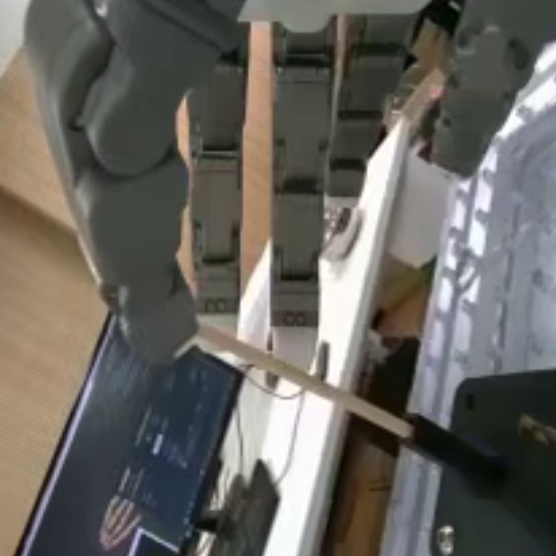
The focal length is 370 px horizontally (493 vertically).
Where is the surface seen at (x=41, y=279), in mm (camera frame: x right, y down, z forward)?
(-1515, 7, 2383)

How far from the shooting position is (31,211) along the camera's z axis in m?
2.437

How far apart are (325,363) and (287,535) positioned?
0.198 metres

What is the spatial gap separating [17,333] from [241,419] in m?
1.959

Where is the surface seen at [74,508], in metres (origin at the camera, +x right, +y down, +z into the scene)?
(-0.421, 0.360, 0.762)

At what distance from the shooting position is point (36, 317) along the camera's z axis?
2.337 meters

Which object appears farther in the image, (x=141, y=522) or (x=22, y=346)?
(x=22, y=346)

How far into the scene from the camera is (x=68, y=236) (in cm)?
246.8

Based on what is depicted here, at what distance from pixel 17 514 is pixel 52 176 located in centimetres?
148.2

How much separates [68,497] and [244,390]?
459 mm

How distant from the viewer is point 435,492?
0.665ft

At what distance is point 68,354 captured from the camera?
7.679 feet

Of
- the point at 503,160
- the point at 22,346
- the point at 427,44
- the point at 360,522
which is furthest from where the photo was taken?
the point at 22,346

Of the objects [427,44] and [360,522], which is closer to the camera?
[360,522]

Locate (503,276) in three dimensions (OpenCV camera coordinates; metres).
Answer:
(0.129, -0.001, 0.208)

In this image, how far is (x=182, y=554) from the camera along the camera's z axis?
761 millimetres

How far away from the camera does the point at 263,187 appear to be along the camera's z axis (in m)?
2.750

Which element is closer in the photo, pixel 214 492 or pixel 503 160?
pixel 503 160

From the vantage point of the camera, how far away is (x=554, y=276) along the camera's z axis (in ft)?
0.579

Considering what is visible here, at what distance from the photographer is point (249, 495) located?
69.8 cm

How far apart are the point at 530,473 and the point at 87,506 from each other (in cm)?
85.0

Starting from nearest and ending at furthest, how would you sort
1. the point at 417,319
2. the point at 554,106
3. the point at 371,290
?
1. the point at 554,106
2. the point at 371,290
3. the point at 417,319

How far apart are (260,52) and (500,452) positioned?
128.04 inches
